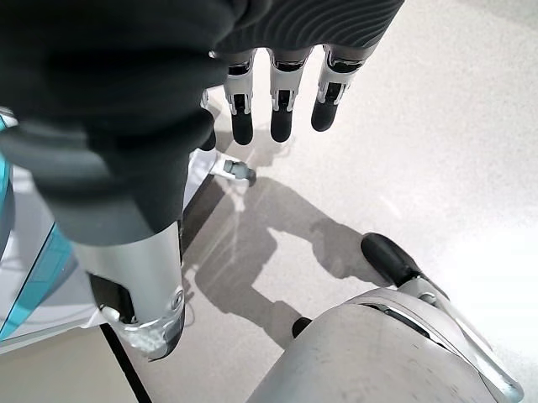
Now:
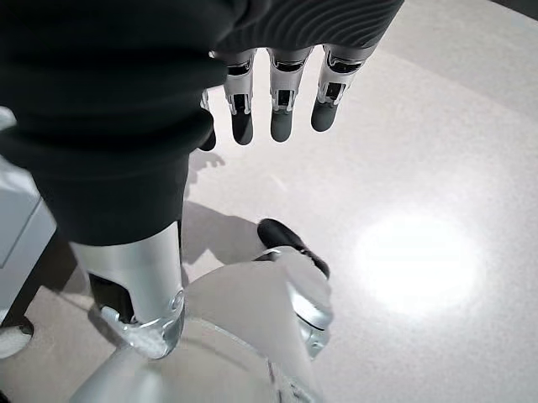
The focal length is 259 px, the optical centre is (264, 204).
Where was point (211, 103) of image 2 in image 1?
hidden
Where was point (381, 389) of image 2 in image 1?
out of view
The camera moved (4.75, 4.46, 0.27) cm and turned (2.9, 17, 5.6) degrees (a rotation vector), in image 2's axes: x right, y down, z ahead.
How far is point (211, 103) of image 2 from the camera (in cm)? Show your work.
In image 1: hidden, so can't triangulate
Depth by eye: about 73.1 cm
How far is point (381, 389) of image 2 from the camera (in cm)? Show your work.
In image 1: out of view, so can't triangulate
Depth by eye: about 57.1 cm
